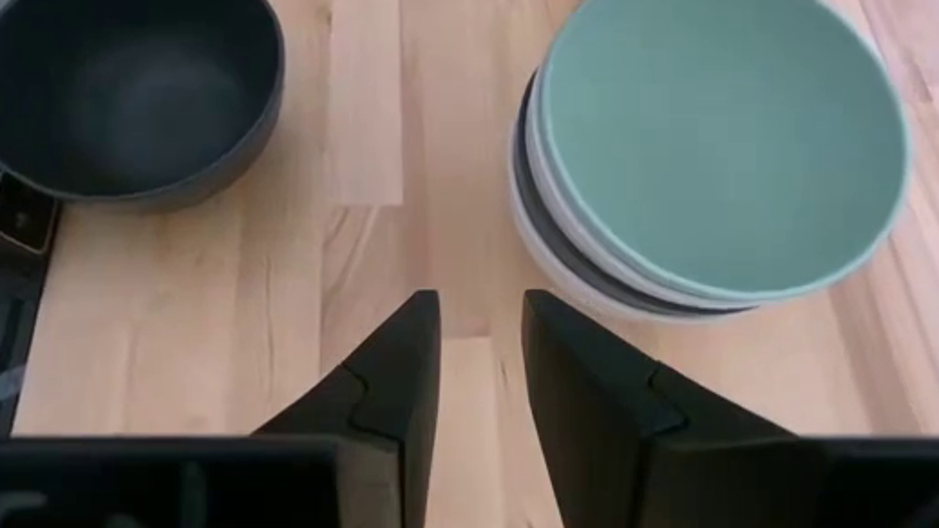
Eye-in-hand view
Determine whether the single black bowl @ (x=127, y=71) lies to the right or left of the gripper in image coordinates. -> left
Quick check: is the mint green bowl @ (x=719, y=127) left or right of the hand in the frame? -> right
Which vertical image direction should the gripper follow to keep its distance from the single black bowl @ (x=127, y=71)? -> down
